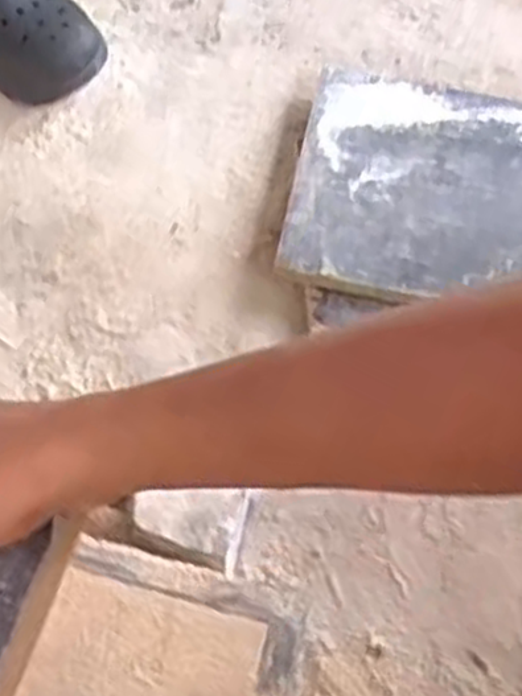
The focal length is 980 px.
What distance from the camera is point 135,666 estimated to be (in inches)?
21.89

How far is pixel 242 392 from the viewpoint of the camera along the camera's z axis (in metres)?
0.370

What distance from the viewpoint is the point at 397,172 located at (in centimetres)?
85.3

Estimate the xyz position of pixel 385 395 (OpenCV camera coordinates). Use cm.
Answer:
(4.3, 1.6, 35.0)

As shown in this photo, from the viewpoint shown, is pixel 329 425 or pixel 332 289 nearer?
pixel 329 425

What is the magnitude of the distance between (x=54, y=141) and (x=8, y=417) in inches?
20.20

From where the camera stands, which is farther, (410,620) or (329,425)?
(410,620)

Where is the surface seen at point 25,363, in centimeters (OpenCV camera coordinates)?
(-18.8, 1.3, 78.1)

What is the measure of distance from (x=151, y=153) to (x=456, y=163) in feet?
0.891

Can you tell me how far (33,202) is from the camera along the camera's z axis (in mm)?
846

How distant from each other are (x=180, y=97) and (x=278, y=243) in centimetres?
20.2

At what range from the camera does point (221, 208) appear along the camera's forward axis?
0.863 meters

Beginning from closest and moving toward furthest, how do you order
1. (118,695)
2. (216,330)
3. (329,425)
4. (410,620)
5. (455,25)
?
(329,425) < (118,695) < (410,620) < (216,330) < (455,25)

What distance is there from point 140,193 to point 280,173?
132 mm

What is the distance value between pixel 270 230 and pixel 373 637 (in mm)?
340

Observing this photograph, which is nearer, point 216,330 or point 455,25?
point 216,330

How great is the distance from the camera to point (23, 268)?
2.691 feet

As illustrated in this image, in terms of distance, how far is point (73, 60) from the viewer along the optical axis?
86.3 cm

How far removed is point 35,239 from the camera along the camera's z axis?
83.1 cm

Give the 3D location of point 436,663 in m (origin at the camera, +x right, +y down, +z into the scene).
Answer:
(0.116, 0.210, 0.681)

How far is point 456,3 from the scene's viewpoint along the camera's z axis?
1014 millimetres

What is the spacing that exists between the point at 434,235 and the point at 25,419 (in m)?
0.495

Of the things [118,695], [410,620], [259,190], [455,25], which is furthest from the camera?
[455,25]
